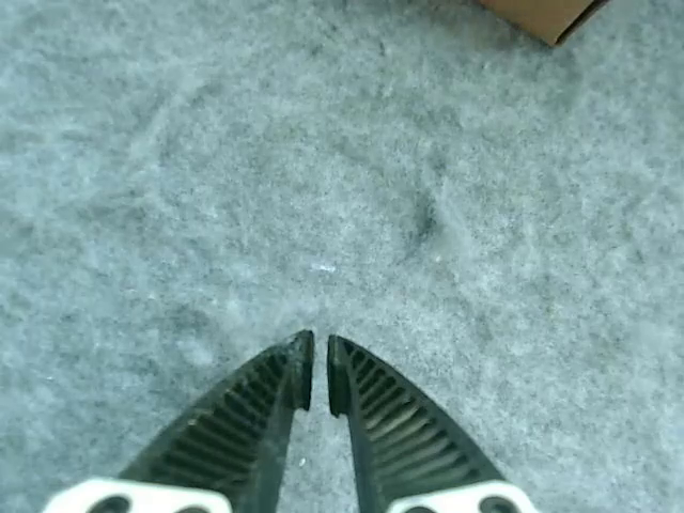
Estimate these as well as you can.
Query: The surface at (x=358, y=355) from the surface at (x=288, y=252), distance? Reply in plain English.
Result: Between the surface at (x=358, y=355) and the surface at (x=288, y=252), the distance is 46 mm.
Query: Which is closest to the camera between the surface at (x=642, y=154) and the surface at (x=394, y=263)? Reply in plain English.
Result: Weighing the surface at (x=642, y=154) against the surface at (x=394, y=263) for camera distance, the nearer is the surface at (x=394, y=263).
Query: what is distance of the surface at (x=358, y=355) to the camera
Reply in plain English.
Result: The estimated depth of the surface at (x=358, y=355) from the camera is 117 mm.
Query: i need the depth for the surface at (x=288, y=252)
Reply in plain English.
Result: Relative to the camera, the surface at (x=288, y=252) sits at a depth of 148 mm.
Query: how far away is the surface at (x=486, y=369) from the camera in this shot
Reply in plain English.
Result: The range from the camera to the surface at (x=486, y=369) is 153 mm.
